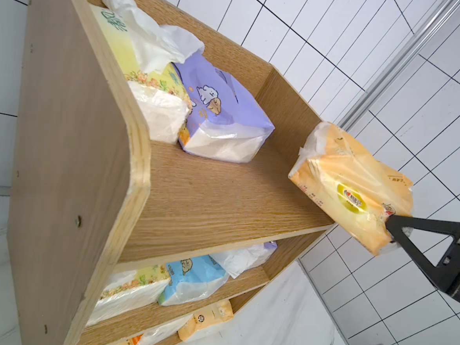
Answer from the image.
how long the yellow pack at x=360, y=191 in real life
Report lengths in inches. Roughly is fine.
4
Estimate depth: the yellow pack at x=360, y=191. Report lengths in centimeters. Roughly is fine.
26
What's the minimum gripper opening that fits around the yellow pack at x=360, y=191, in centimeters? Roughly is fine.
7
